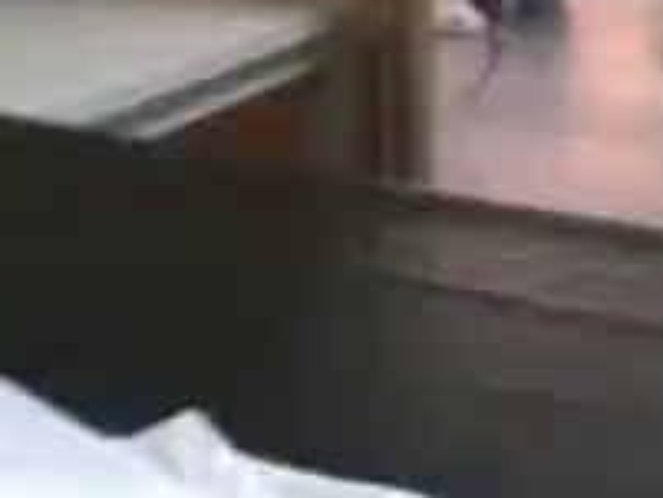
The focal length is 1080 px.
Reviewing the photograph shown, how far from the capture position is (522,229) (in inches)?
22.98

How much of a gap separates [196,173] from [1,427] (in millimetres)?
328

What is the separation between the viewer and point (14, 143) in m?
0.73

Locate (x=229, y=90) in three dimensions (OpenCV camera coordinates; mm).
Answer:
(-98, -147, 1038)

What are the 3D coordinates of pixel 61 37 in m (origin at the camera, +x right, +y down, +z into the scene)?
(-0.266, -0.204, 1.068)

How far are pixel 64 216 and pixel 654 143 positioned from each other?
311.0 centimetres

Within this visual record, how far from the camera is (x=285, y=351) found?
0.46 meters

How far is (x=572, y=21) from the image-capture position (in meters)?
5.18

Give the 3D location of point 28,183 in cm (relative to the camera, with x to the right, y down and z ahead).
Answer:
(-18.7, -3.9, 66.1)

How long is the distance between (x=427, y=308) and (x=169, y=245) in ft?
0.50

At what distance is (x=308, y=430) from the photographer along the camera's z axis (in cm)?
39.8

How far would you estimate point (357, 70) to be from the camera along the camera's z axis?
1244mm

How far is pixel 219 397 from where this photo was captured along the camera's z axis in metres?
0.42

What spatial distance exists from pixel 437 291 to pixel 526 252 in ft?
0.23

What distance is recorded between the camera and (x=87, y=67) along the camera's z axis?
3.127ft

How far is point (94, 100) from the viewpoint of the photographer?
2.860 feet
